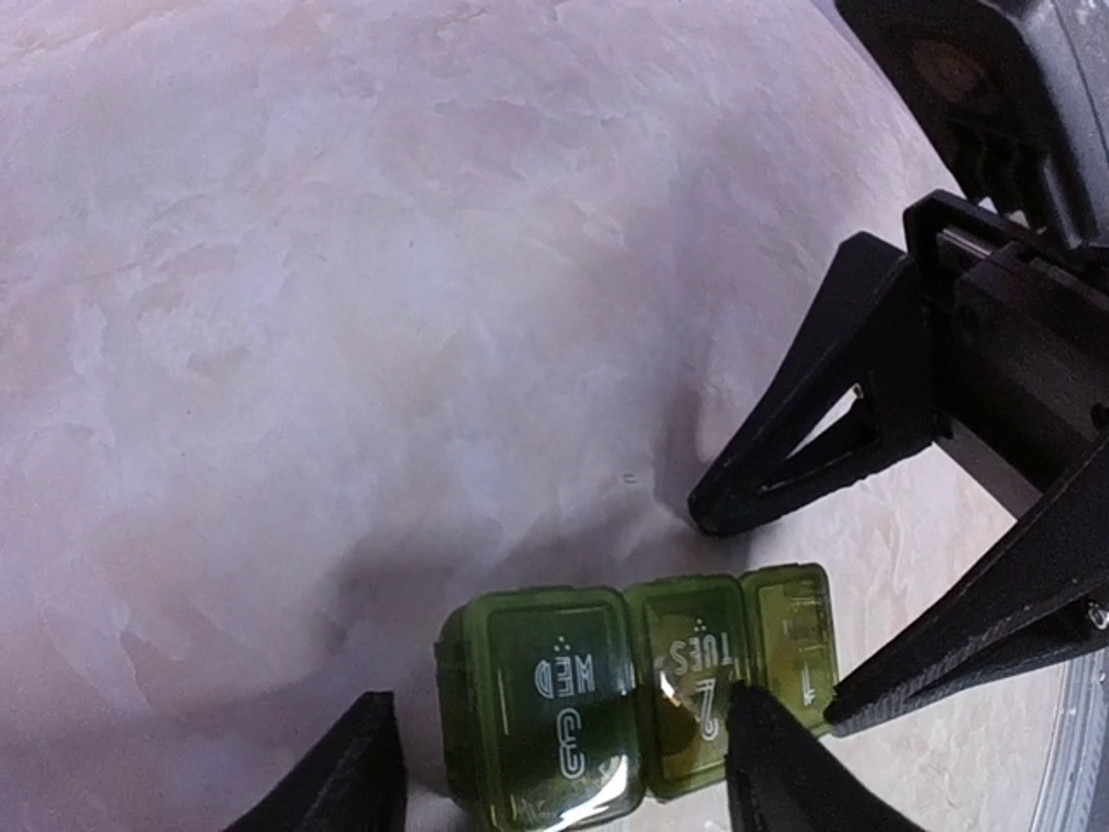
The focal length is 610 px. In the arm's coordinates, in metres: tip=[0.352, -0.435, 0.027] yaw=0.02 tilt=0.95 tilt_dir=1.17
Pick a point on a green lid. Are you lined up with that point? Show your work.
Green lid: pixel (687, 619)
Where the gripper would land if lowered vertically: (564, 719)
Gap right in the picture ≈ 0.021 m
Gap up in the picture ≈ 0.017 m
Picture right, in the arm's axes = (cos(yaw), sin(yaw)) = (cos(0.02), sin(0.02)) = (1.000, 0.020)
Picture up, in the arm's axes = (-sin(yaw), cos(yaw)) = (-0.020, 1.000)
Move = gap right × picture right + gap up × picture up = 0.021 × (1.000, 0.020) + 0.017 × (-0.020, 1.000) = (0.021, 0.017) m
New position = tip + move = (0.352, -0.435) + (0.021, 0.017) = (0.373, -0.418) m
Distance to move = √(0.021² + 0.017²) = 0.027 m
Lined up (within 0.02 m)? 0.027 ≥ 0.02, so no
